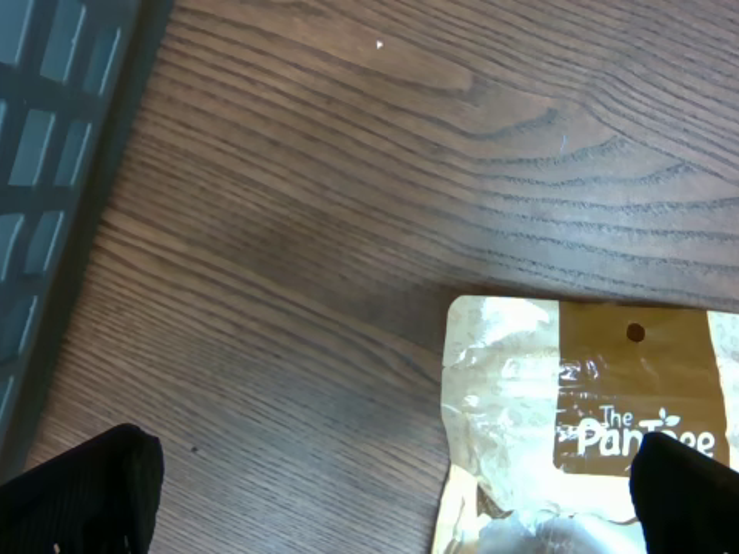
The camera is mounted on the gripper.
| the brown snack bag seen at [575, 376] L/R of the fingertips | right |
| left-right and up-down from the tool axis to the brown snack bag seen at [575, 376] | 7 cm right and 5 cm down |
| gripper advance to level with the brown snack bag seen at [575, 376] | 8 cm |
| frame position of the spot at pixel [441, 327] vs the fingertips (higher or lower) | higher |
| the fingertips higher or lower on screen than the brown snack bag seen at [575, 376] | lower |
